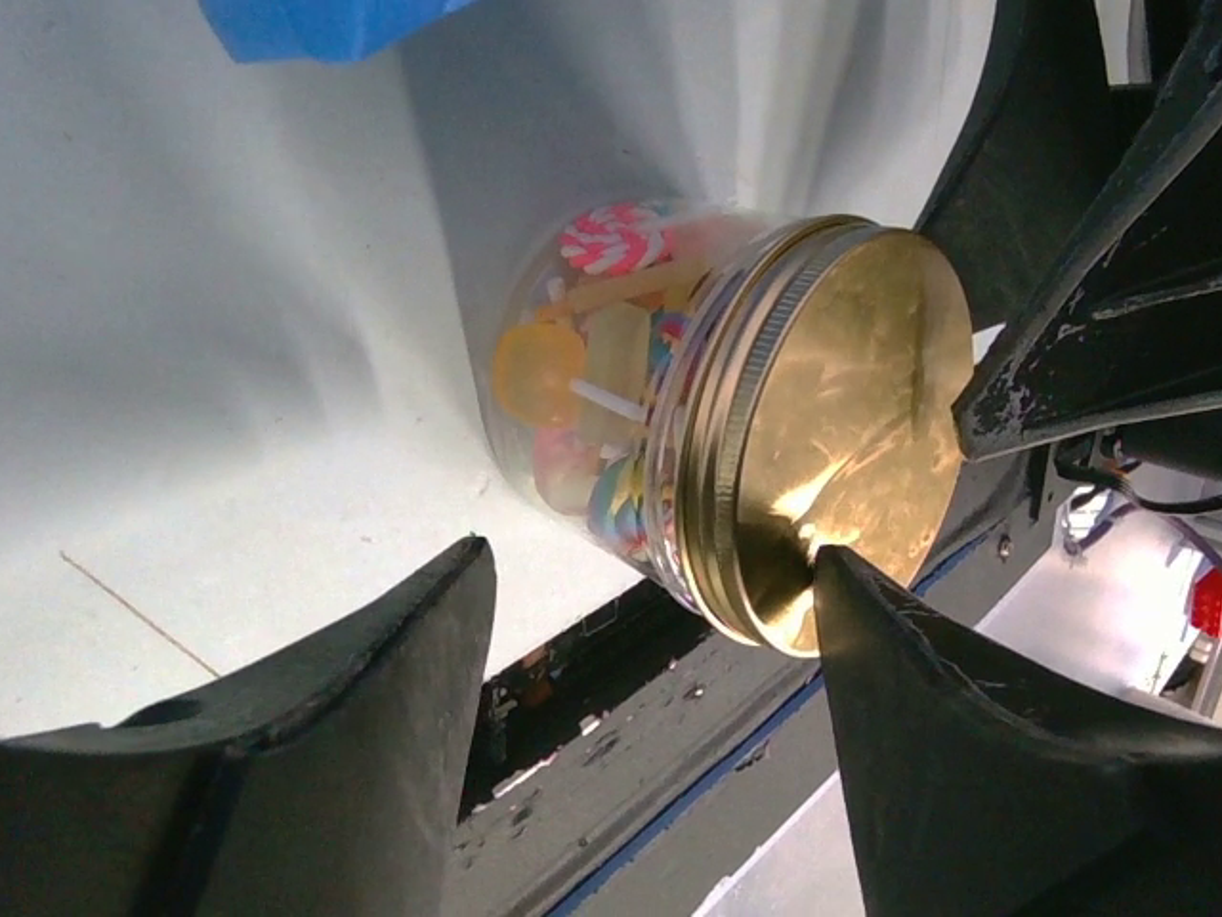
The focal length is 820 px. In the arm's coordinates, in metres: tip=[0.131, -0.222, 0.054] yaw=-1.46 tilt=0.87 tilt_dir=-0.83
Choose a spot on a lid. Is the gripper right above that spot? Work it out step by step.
Lid: pixel (821, 457)
Going straight down, the gripper lands at: (649, 558)
Offset right in the picture ≈ 0.024 m
Offset up in the picture ≈ 0.018 m
Picture right, in the arm's axes = (cos(yaw), sin(yaw)) = (cos(-1.46), sin(-1.46)) = (0.111, -0.994)
Picture up, in the arm's axes = (-sin(yaw), cos(yaw)) = (0.994, 0.111)
Move = offset right × picture right + offset up × picture up = 0.024 × (0.111, -0.994) + 0.018 × (0.994, 0.111) = (0.021, -0.022) m
Goal = tip + move = (0.131, -0.222) + (0.021, -0.022) = (0.152, -0.244) m
Length of the move = √(0.021² + (-0.022)²) = 0.030 m
Lined up (within 0.02 m)? 0.030 ≥ 0.02, so no
